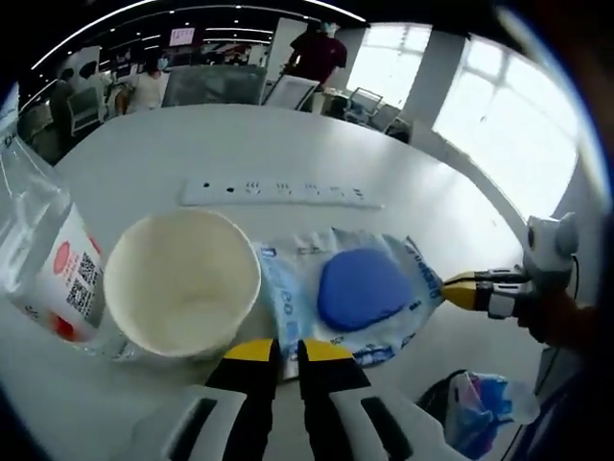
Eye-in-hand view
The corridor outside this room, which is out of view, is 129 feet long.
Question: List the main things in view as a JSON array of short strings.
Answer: ["white table", "paper cup", "power strip", "blue and white packet", "flat blue object", "clear plastic bag with QR code", "gripper with yellow tips", "chairs", "windows", "people"]

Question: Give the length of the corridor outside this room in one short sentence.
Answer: The corridor is 129 feet long.

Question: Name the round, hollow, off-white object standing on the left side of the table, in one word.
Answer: Cup

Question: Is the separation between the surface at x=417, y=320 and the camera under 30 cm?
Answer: yes

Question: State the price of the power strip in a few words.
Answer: Can't tell from the photo.

